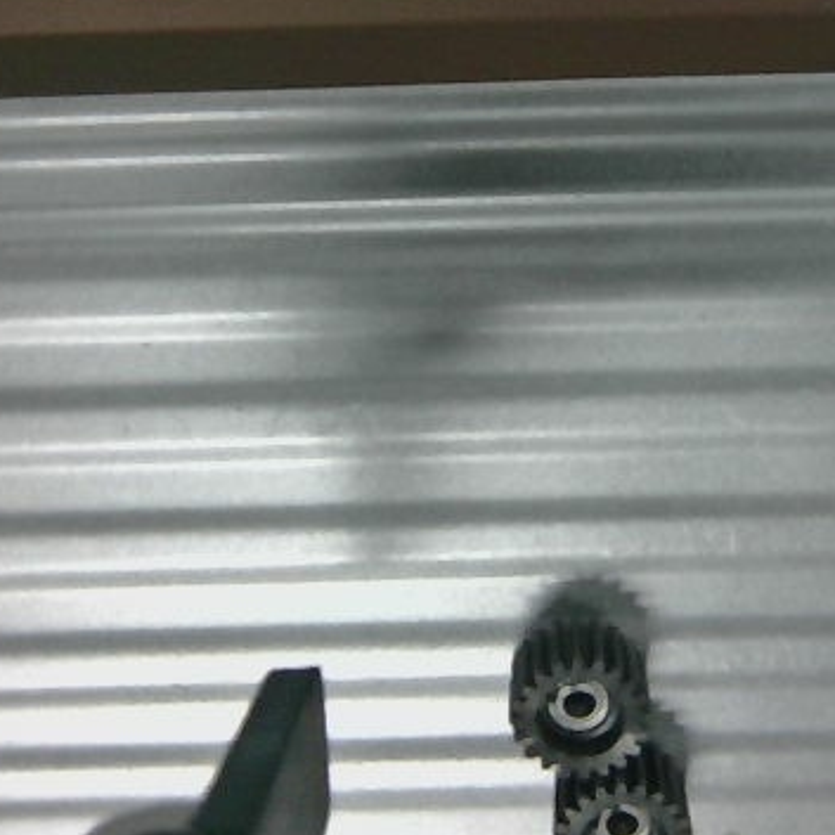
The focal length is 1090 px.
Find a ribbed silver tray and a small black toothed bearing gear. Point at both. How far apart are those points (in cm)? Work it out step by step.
Ribbed silver tray: pixel (183, 393), depth: about 16.8 cm
Small black toothed bearing gear: pixel (575, 672), depth: about 16.3 cm
Offset across the image: about 7.3 cm
Depth offset = 16.8 - 16.3 = 0.5 cm
Distance = sqrt(offset across the image^2 + depth offset^2) = sqrt(7.3^2 + 0.5^2) = 7.3 cm
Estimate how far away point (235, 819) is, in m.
0.108
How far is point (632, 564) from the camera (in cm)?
17.3
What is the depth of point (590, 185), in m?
0.161
